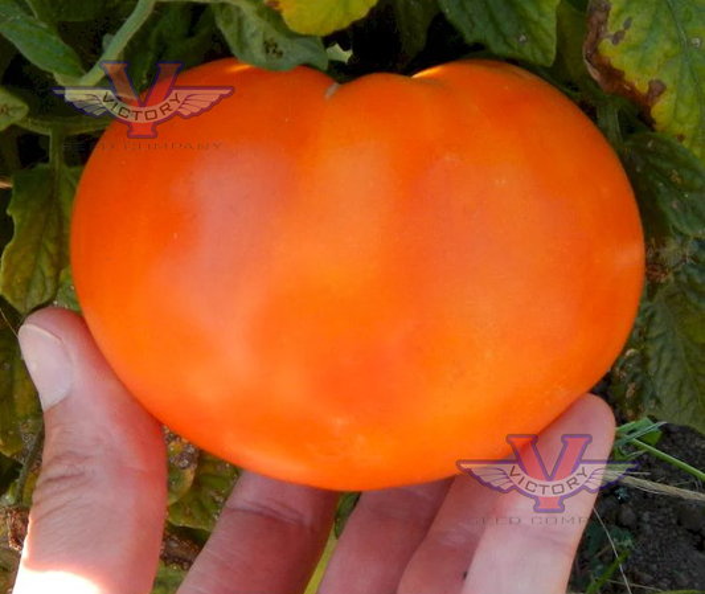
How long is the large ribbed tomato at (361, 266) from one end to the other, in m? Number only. 0.105
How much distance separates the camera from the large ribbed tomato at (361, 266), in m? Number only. 0.268
